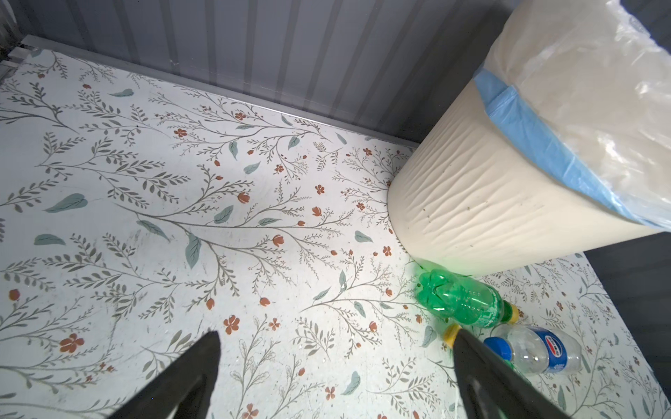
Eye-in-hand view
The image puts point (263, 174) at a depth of thirty-five centimetres.
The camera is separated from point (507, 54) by twenty-two centimetres.
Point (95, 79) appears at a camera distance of thirty-two centimetres.
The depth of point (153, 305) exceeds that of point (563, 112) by six centimetres.
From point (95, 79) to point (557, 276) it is eighty-nine centimetres.
